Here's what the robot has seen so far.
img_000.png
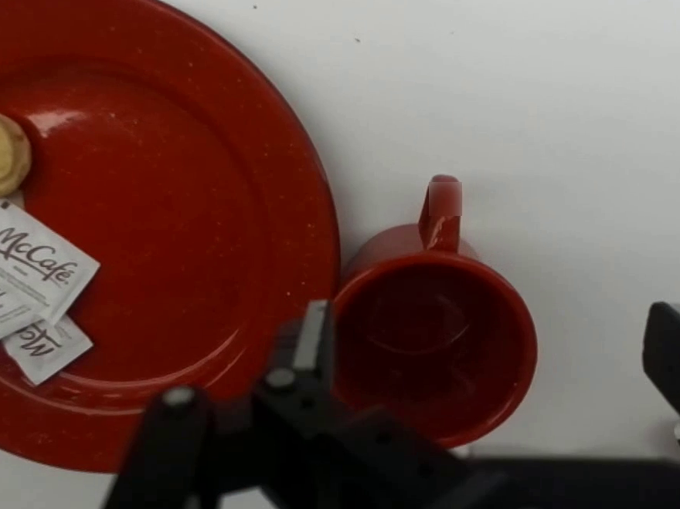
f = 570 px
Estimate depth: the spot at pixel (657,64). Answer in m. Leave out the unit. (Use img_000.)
0.279

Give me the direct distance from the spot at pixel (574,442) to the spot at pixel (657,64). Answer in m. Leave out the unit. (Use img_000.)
0.223

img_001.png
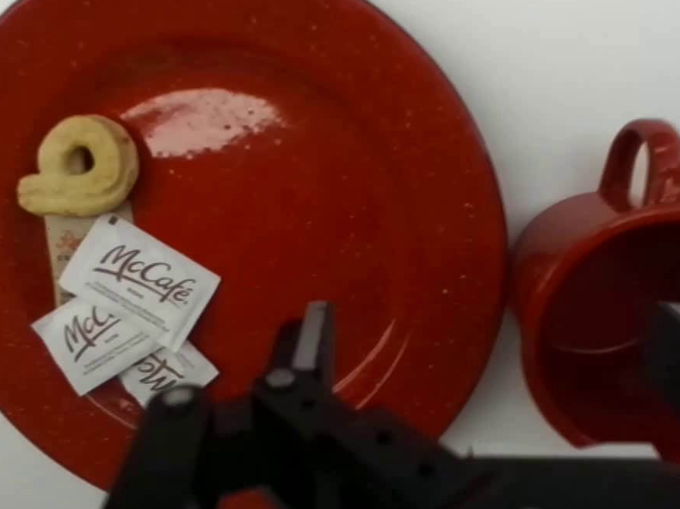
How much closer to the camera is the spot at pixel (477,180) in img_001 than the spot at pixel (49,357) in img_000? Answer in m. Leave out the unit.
0.102

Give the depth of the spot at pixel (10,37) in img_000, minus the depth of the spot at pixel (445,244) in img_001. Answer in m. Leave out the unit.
0.038

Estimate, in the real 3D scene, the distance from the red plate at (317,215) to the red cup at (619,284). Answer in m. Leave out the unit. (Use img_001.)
0.140

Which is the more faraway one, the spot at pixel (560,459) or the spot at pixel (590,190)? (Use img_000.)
spot at pixel (590,190)

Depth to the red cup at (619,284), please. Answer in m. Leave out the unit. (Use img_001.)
0.245

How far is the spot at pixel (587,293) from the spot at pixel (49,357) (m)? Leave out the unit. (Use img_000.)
0.310

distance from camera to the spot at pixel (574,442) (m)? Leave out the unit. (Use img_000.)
0.341

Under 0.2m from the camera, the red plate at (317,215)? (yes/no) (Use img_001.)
No.

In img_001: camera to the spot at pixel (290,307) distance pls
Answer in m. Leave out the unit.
0.278

